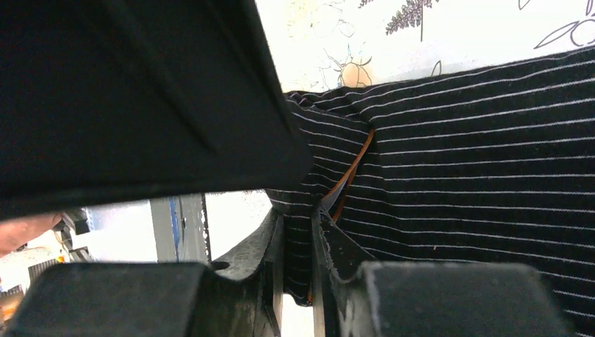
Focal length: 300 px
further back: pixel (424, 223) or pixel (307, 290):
pixel (307, 290)
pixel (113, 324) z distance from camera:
3cm
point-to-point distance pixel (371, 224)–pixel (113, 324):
11cm
